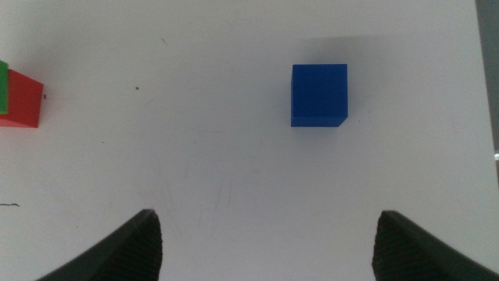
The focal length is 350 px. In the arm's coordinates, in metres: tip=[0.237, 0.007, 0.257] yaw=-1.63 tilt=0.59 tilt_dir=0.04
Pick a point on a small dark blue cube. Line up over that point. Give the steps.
Small dark blue cube: at (320, 83)
Spot straight below the gripper: (272, 230)
Error right in the image ≈ 0.046 m
Error up in the image ≈ 0.127 m
Image right, in the arm's axes = (cos(yaw), sin(yaw)) = (cos(-1.63), sin(-1.63)) = (-0.059, -0.998)
Image up, in the arm's axes = (-sin(yaw), cos(yaw)) = (0.998, -0.059)
Move = error right * image right + error up * image up = 0.046 * (-0.059, -0.998) + 0.127 * (0.998, -0.059) = (0.124, -0.053) m
Target = tip + move = (0.237, 0.007) + (0.124, -0.053) = (0.361, -0.046) m
Distance to move = sqrt(0.124^2 + (-0.053)^2) = 0.135 m
Lined up before moving (within 0.02 m)? 0.135 >= 0.02, so no
